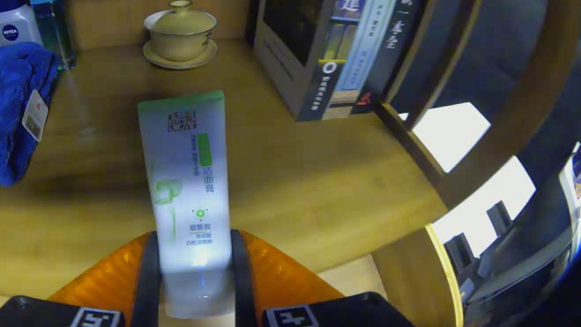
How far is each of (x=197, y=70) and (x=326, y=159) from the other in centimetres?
19.6

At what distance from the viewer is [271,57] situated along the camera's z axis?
0.33m

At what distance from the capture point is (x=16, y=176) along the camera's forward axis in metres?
0.15

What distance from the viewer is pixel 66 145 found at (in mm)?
199

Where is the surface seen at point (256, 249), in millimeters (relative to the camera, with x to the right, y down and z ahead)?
(-14, 47, 131)

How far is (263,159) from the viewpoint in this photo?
0.25m

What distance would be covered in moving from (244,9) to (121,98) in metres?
0.24

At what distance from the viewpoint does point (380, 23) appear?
0.753 feet

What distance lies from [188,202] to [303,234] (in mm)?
117

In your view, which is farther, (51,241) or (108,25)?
(108,25)

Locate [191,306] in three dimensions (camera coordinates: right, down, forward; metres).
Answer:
(-0.040, 0.081, 0.118)

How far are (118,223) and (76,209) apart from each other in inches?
1.46

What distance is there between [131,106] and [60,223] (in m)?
0.16

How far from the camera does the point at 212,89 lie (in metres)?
0.30

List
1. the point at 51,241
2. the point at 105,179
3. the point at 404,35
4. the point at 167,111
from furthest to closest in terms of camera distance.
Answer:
the point at 404,35 → the point at 105,179 → the point at 51,241 → the point at 167,111

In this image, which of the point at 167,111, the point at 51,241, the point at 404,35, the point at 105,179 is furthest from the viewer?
the point at 404,35

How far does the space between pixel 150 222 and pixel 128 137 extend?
0.10m

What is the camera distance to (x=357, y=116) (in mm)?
332

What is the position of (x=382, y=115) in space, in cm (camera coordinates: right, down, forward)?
(11.4, -6.0, 33.6)

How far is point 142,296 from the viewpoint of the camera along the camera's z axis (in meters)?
0.08

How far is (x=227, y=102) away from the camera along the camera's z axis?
0.29 metres

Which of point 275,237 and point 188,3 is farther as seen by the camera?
point 188,3

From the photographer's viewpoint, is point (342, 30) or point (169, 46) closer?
point (342, 30)
